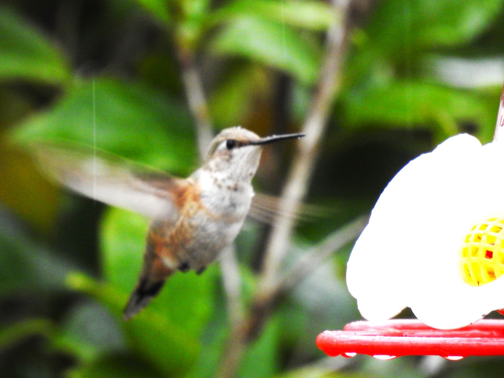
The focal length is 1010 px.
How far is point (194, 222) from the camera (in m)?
0.311
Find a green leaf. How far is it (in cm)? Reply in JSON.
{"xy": [120, 123], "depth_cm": 45.6}
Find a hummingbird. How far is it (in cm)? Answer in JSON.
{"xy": [169, 200], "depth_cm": 31.5}
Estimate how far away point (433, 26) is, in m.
0.569
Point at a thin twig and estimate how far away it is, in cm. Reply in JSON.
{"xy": [196, 100], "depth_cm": 39.8}
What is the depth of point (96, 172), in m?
0.303
